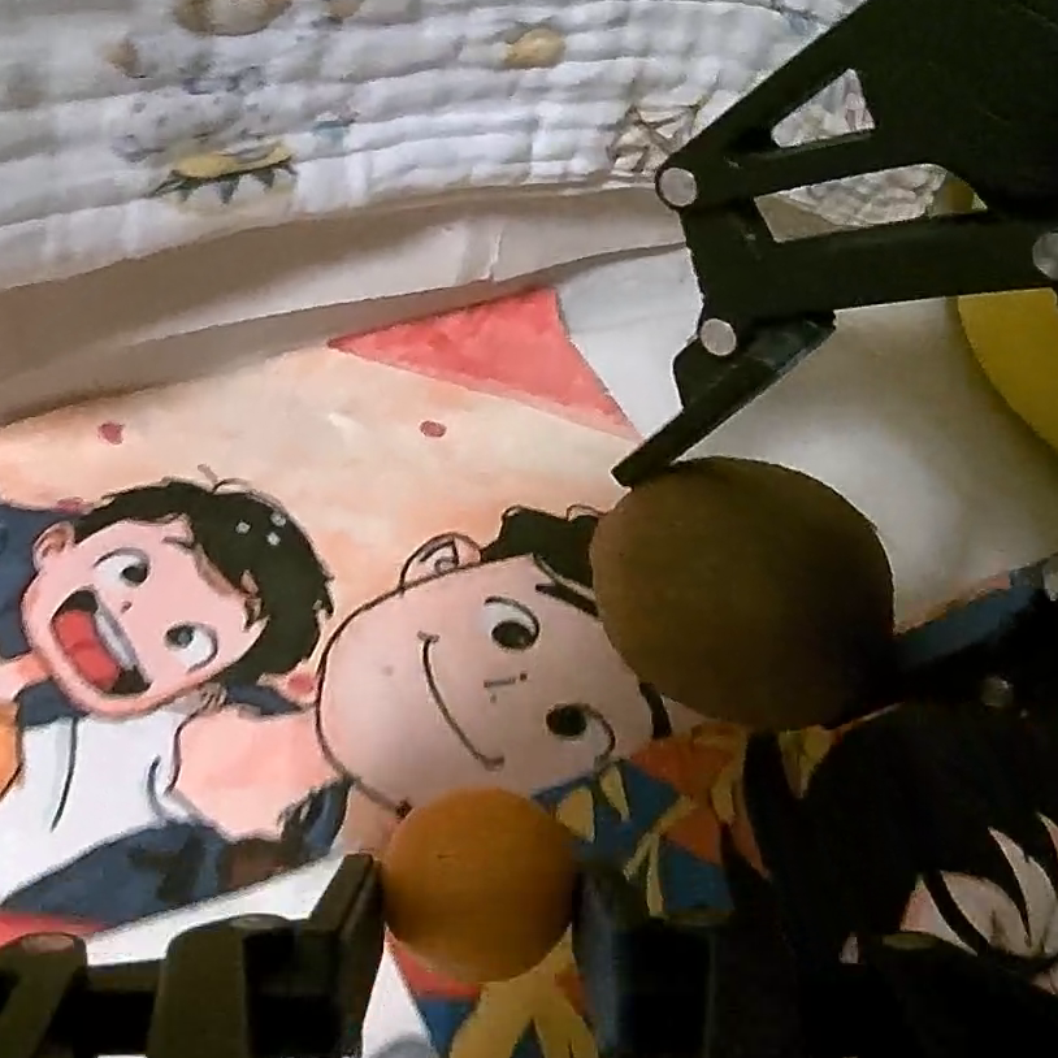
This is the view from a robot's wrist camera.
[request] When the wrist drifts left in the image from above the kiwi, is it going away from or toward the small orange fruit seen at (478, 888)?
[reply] toward
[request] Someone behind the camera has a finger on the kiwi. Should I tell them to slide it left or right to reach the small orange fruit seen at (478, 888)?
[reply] left
